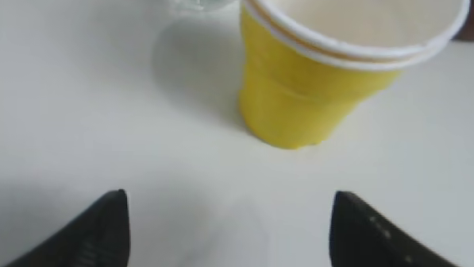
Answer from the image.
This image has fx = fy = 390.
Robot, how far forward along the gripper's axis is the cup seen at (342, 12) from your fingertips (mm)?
about 49 millimeters
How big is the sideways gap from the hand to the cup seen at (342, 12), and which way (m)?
right 0.042 meters
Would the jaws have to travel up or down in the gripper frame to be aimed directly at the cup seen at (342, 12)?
up
